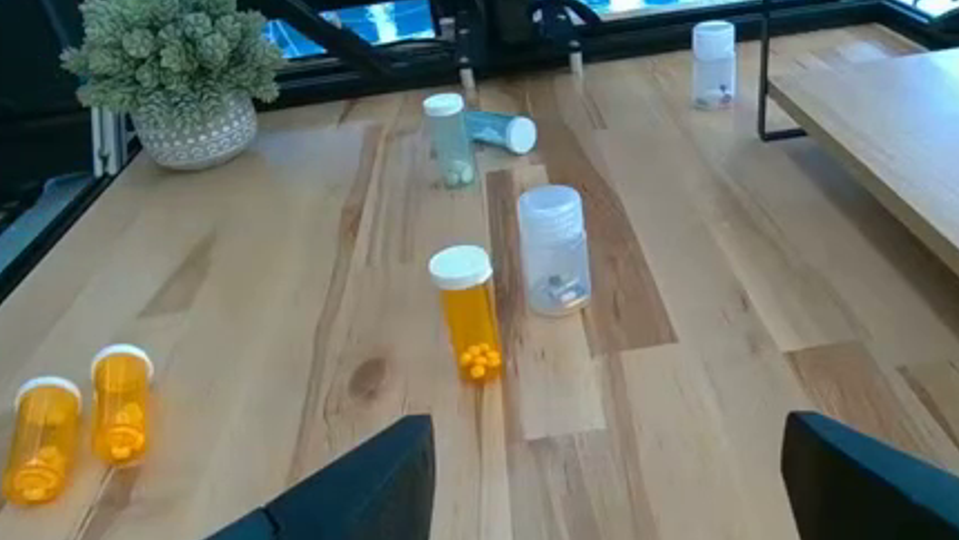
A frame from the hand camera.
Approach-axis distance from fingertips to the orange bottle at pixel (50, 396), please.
The orange bottle at pixel (50, 396): 205 millimeters.

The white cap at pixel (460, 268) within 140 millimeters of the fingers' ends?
no

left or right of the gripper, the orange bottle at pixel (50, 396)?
left

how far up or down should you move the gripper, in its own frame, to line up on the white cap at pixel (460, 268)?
The TCP, moving up or down in the gripper's own frame to center on the white cap at pixel (460, 268), needs to go 34 millimeters down.

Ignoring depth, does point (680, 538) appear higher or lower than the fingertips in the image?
Point (680, 538) is lower in the image.

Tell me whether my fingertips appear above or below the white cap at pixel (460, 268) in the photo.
The fingertips appear below the white cap at pixel (460, 268) in the photo.

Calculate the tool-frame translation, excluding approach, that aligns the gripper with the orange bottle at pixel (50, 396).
The gripper should go 246 millimeters left and 96 millimeters down.

